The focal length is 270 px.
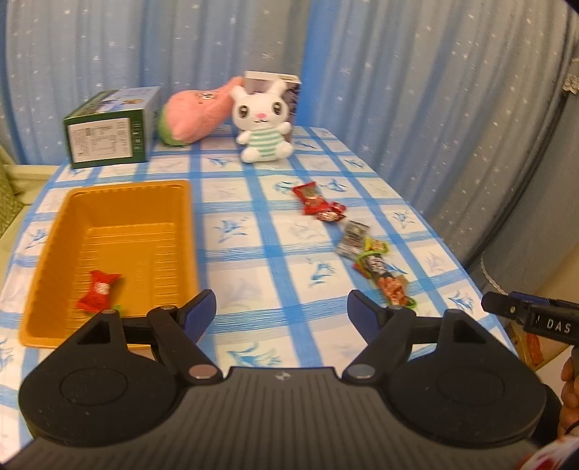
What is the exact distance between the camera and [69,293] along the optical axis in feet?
0.903

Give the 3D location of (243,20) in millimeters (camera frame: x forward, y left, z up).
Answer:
(637, 116, 631)

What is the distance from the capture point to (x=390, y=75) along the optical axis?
750mm

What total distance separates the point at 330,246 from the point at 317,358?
0.659 ft

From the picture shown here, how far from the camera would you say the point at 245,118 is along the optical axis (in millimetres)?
558

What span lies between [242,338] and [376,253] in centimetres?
24.4

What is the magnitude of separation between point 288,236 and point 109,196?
303 millimetres

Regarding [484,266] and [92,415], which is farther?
[484,266]

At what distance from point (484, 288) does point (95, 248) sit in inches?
59.37

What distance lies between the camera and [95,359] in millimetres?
55

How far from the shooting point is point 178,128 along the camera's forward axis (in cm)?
55.2

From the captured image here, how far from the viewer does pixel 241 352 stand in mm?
284

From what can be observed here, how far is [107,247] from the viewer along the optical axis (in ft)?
1.169

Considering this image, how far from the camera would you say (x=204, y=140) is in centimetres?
67.4

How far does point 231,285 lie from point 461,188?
1.210m

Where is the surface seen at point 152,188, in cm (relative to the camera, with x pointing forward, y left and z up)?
(38.4, 20.2, 6.3)

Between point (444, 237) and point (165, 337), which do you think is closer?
point (165, 337)

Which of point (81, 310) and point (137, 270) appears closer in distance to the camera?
point (81, 310)

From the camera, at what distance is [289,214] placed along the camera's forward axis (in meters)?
0.486

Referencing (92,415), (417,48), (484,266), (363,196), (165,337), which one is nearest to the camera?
(92,415)

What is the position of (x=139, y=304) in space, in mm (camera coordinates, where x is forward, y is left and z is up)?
(301, 182, -98)

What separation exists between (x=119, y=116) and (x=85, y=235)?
0.889ft

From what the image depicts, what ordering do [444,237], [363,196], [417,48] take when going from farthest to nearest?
[444,237] > [417,48] > [363,196]
